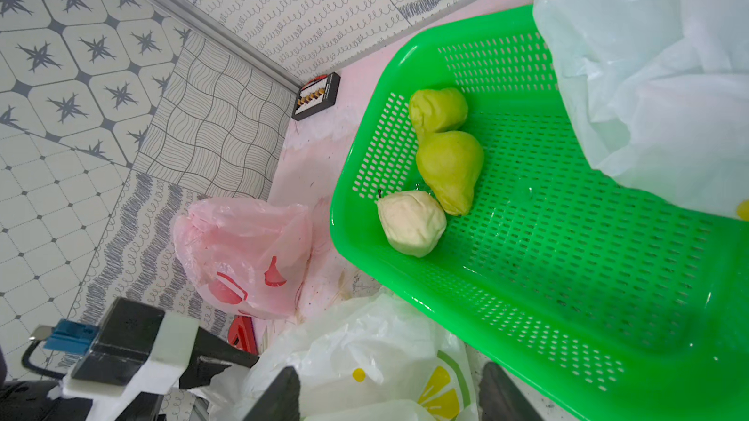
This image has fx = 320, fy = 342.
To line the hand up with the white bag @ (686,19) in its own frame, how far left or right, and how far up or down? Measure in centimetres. right by 16.2 cm, up by 9.4 cm
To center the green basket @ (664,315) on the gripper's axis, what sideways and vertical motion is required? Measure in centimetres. right by 20.3 cm, down by 8.5 cm
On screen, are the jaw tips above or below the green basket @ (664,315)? below
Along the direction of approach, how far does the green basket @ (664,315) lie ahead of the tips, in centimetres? approx. 11.2 cm
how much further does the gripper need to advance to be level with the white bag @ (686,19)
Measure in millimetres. approx. 134 mm
